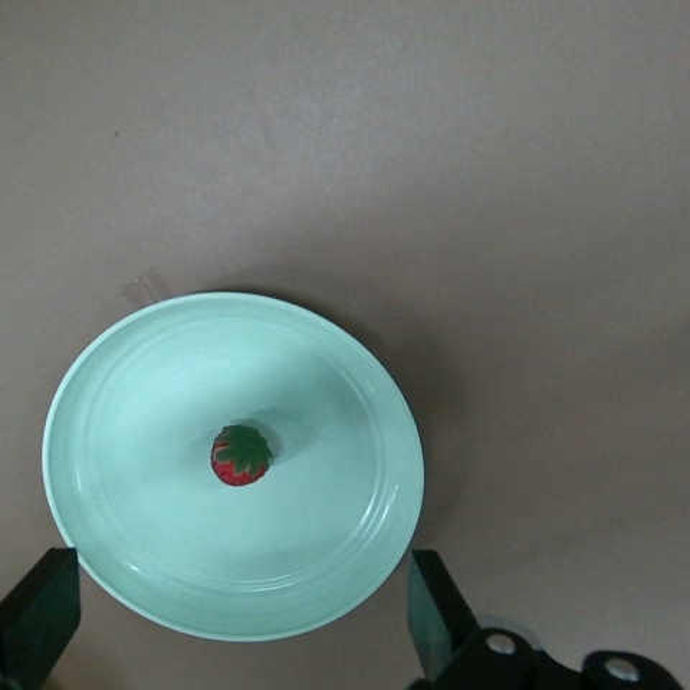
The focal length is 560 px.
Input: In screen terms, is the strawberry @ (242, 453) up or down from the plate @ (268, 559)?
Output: up
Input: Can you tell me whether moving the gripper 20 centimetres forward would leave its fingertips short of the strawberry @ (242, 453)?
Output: no
